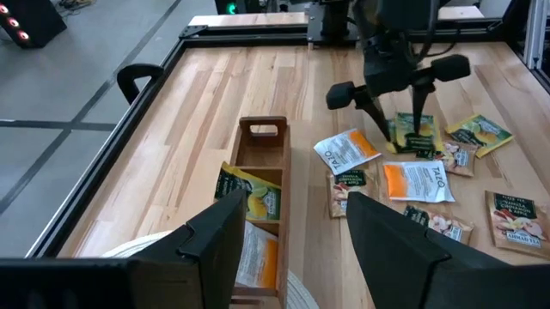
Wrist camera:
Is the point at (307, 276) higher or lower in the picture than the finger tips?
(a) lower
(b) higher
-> (a)
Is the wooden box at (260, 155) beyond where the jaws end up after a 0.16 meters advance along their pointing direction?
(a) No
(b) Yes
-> (b)
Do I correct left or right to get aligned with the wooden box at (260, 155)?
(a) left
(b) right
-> (a)
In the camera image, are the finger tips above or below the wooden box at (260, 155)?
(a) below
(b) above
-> (a)
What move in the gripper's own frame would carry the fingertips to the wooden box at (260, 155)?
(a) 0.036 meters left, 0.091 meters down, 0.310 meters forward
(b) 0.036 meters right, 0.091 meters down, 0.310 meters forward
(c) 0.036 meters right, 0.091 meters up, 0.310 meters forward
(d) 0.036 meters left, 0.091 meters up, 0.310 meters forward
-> (a)
